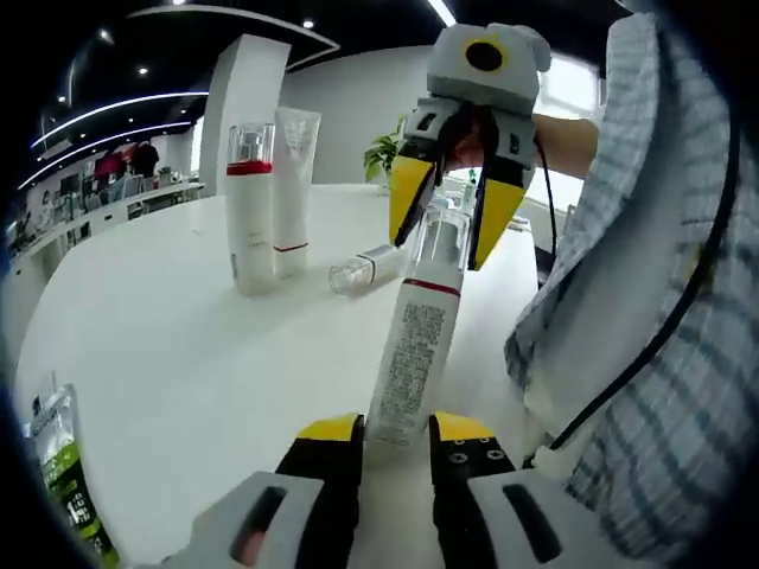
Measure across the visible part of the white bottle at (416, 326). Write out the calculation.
Real size ≈ 2.5 cm
Opposite edges: (393, 321), (450, 335)
Apparent size = √((450 - 393)² + (335 - 321)²) = 59 px
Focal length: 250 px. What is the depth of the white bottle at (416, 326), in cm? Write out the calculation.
Distance = focal length × real size / apparent size = 250 × 2.5 / 59 = 10.6 cm
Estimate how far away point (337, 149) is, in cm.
238.8
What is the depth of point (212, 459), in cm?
8.6
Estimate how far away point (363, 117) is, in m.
2.12
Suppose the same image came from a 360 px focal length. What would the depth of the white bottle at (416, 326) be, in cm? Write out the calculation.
Distance = focal length × real size / apparent size = 360 × 2.5 / 59 = 15.3 cm
